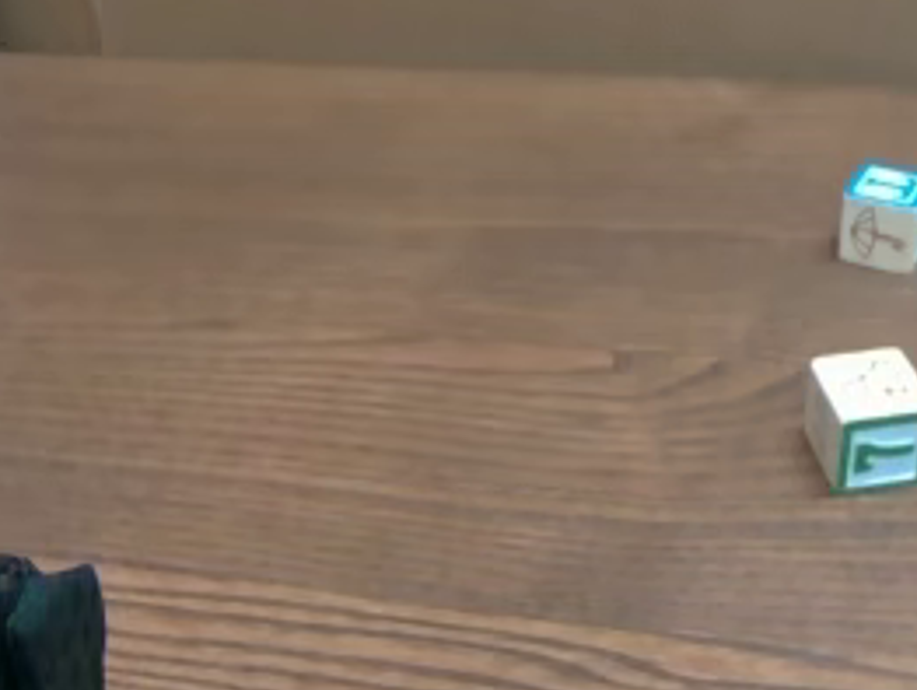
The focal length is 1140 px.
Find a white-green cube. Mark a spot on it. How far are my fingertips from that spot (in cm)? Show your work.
Where the fingertips would meet: pixel (595, 625), depth ~ 9.5 cm
White-green cube: pixel (873, 415), depth ~ 33.2 cm
Ahead = object depth - fingertip depth = 33.2 - 9.5 = 23.7 cm
Right of the fingertips ~ 7.9 cm
Down from the fingertips ~ 2.2 cm
Straight-line distance = sqrt(ahead**2 + right**2 + down**2) = sqrt(23.7**2 + 7.9**2 + 2.2**2) = 25.1 cm
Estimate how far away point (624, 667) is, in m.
0.29
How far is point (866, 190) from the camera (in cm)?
44.7
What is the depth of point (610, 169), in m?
0.54
